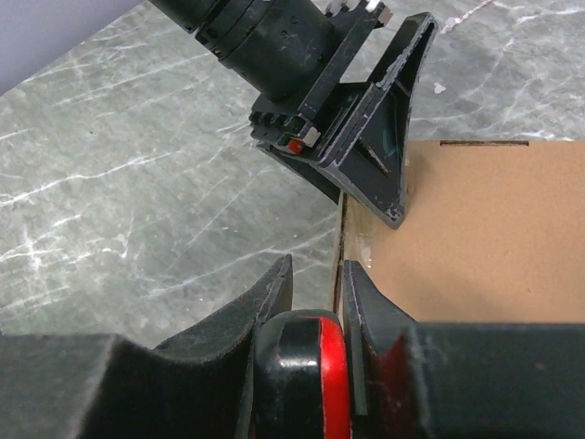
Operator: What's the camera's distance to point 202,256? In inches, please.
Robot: It's about 13.8in away.
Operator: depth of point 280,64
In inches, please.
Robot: 8.3in or so.
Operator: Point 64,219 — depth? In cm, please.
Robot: Close to 39.6cm.
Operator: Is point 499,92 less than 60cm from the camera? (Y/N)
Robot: Y
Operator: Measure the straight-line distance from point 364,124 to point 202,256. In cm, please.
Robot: Approximately 20.2cm.
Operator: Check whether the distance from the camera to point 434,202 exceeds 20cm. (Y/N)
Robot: Y
